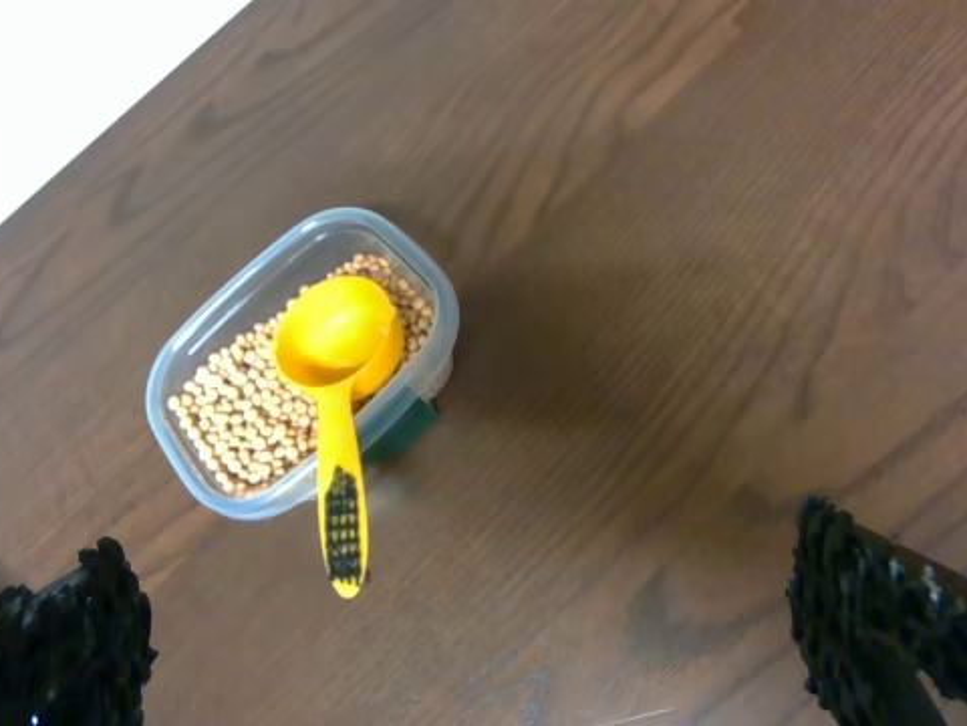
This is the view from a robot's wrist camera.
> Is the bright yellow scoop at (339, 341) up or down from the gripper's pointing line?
Down.
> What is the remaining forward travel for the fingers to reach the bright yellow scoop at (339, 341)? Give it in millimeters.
236 millimeters.
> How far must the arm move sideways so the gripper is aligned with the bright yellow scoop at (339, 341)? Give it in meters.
Left by 0.056 meters.
